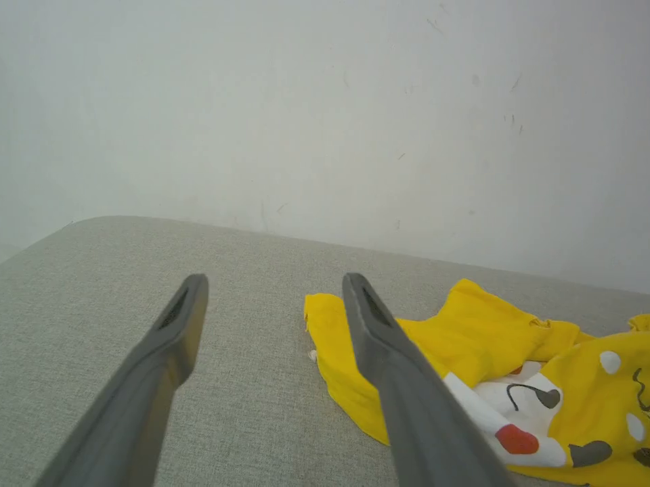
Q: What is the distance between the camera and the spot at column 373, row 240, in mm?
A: 679 mm
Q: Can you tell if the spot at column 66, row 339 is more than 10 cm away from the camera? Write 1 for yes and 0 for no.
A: 1
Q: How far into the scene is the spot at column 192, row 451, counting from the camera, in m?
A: 0.203 m
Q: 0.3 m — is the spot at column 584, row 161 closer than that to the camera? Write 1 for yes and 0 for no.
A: 0
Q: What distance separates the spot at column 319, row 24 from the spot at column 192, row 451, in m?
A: 0.568 m
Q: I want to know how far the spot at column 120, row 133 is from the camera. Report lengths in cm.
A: 59.1 cm
